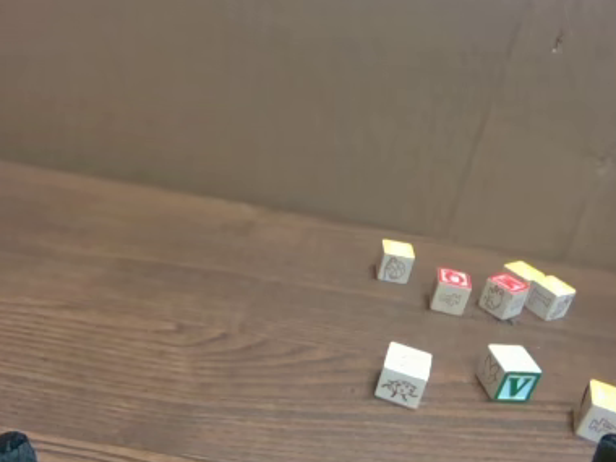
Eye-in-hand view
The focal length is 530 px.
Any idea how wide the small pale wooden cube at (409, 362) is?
Close to 29 mm.

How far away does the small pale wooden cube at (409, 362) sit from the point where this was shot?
355 mm.

